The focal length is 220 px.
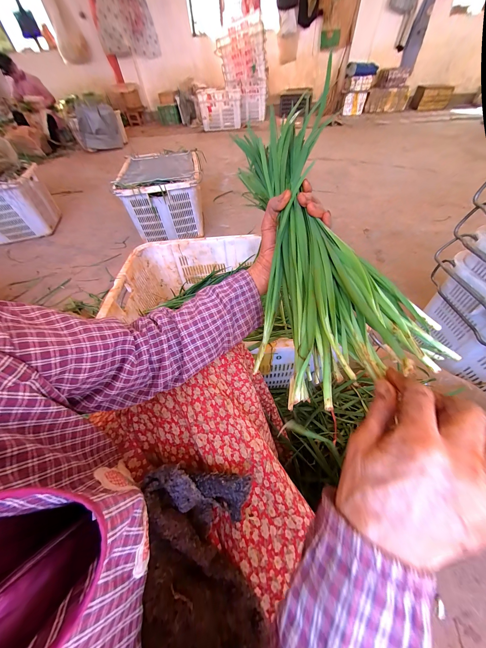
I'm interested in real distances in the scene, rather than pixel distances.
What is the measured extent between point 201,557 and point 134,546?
0.366ft

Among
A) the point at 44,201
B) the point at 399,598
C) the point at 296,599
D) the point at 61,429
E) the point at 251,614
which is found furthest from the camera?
the point at 44,201

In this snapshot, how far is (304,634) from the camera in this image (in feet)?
0.442

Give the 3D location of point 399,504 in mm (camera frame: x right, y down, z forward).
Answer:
(94, 109, 130)

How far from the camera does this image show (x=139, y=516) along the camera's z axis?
0.624ft

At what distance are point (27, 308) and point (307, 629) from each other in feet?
1.151

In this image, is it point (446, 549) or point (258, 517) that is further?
point (258, 517)

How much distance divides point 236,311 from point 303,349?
0.120 metres

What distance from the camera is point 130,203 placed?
4.215 ft

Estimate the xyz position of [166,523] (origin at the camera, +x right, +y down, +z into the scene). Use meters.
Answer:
(-0.090, 0.233, 0.253)

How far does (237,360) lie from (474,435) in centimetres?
26.6

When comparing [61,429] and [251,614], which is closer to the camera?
[61,429]

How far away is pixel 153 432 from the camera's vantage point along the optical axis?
13.41 inches

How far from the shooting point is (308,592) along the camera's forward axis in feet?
0.455

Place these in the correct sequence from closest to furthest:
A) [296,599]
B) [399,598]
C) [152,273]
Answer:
[399,598] < [296,599] < [152,273]

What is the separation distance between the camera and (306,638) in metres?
0.133

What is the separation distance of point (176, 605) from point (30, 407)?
0.838 ft

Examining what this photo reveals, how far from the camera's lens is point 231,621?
0.777 feet

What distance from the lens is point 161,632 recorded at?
0.215 m

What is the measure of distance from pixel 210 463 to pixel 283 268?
287 mm

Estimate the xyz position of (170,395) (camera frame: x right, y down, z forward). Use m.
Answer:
(-0.116, 0.113, 0.344)

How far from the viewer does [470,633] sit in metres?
0.223
